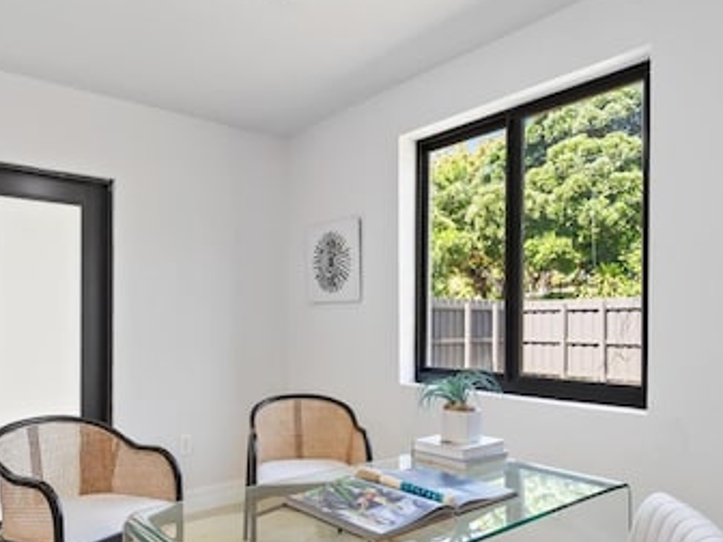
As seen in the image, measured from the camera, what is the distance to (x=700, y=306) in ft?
6.64

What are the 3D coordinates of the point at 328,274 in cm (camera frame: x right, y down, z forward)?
(-20, 3, 354)

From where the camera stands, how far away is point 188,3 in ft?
7.84

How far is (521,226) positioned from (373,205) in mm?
866

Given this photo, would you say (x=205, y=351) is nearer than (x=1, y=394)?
No

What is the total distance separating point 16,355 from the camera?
2.92 m

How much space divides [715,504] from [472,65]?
198 cm

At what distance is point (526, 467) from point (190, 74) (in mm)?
2353

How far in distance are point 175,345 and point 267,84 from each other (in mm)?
1496

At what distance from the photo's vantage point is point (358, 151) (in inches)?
136

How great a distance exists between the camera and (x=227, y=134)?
12.4 feet

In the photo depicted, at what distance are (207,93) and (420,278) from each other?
147cm

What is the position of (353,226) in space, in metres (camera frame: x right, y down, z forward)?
(-0.05, -0.23, 3.38)

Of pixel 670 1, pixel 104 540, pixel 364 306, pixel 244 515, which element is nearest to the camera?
pixel 244 515

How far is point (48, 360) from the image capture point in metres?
3.02

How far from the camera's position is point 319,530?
1.27 m

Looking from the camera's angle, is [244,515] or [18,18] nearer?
[244,515]

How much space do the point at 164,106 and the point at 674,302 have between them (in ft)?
8.94

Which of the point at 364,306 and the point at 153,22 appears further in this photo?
the point at 364,306

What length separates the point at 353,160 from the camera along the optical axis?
3472 mm

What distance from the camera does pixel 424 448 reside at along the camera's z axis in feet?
5.96

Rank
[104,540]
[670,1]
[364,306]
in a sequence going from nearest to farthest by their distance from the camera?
[104,540] → [670,1] → [364,306]

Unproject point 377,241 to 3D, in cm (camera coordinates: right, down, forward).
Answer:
(7, -14, 325)
